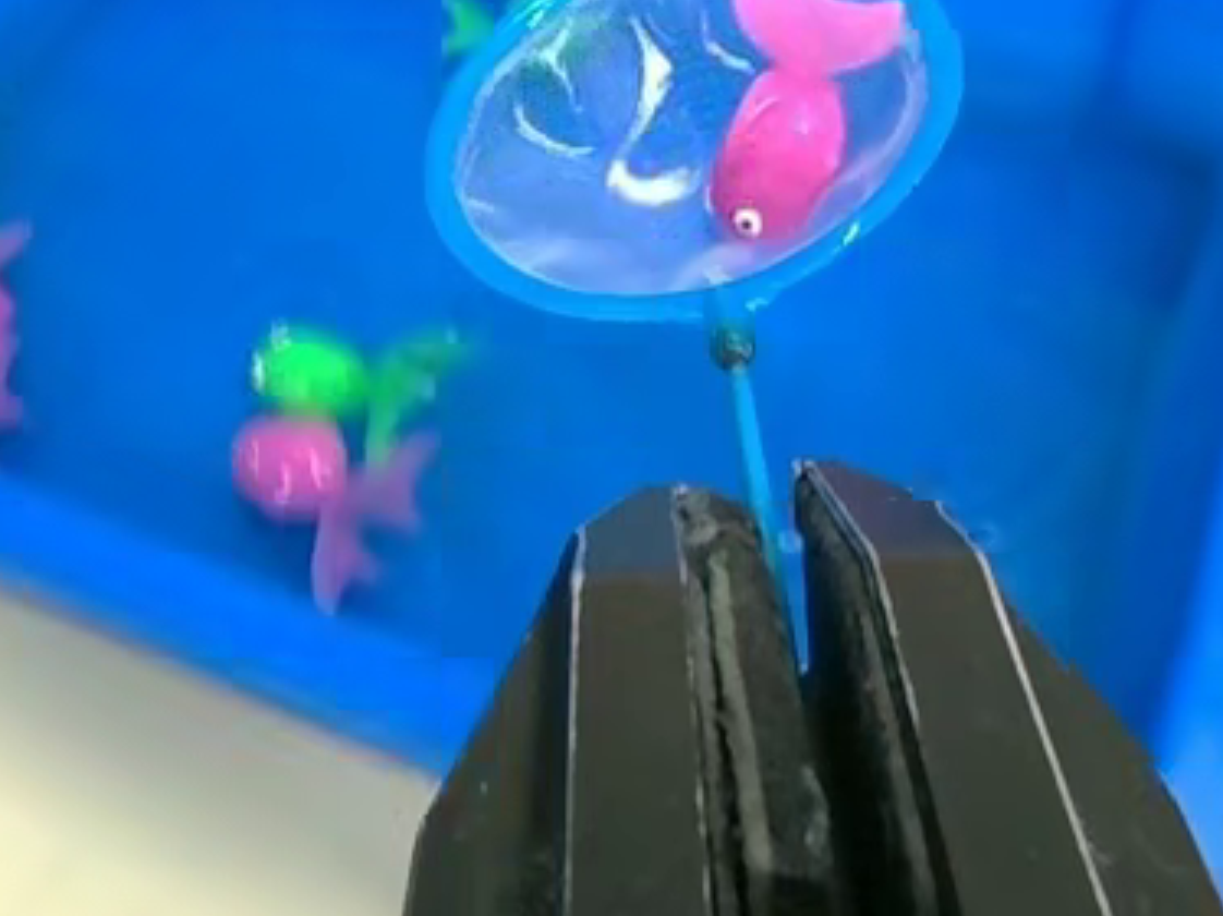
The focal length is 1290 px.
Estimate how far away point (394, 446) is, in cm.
23.7
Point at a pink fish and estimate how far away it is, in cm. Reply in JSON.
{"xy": [786, 148], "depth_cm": 17.7}
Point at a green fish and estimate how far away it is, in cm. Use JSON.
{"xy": [305, 371], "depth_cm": 23.7}
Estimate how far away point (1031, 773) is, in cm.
6.2
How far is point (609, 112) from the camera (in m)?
0.197
